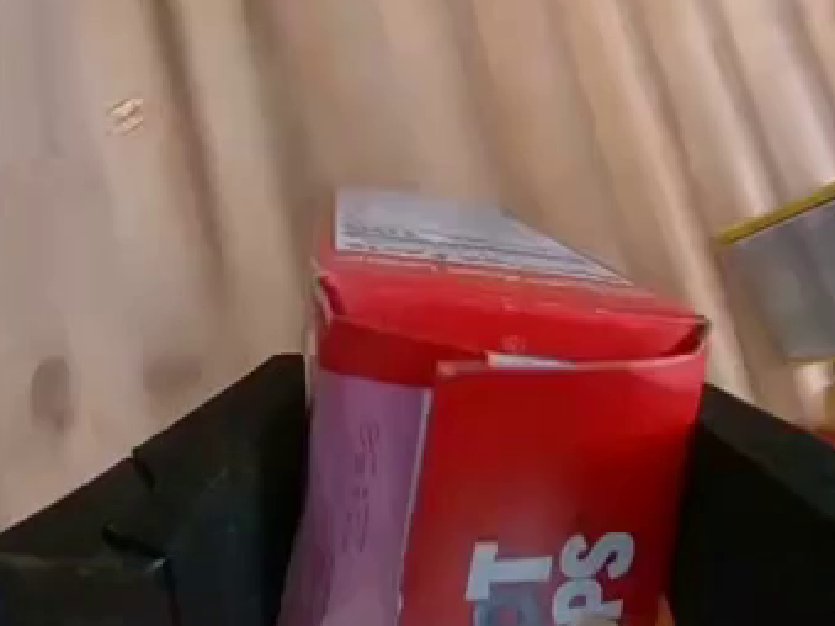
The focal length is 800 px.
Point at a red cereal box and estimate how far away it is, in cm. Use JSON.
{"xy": [508, 370], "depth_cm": 7.4}
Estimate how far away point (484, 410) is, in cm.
7.4
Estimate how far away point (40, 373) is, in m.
0.36
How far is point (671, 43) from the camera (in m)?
0.25
